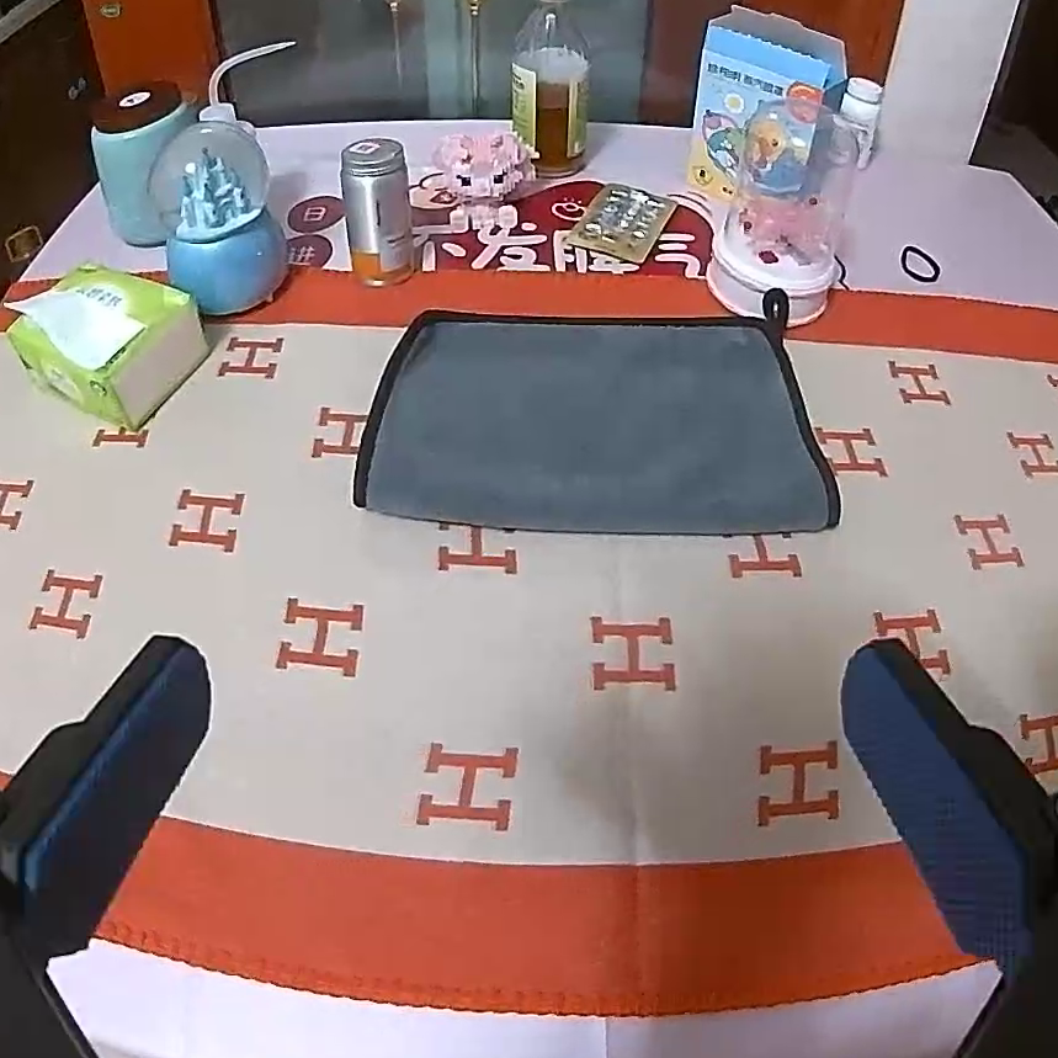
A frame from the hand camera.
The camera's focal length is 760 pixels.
If the can near 378,212 were exchanged with the domed toy near 782,224, would the can near 378,212 have to travel rightward in the camera's view?
=> yes
Drawing a vertical divider line midway between the domed toy near 782,224 and the tissue pack near 105,341, which side of it is the tissue pack near 105,341 on, right or left?
=> left
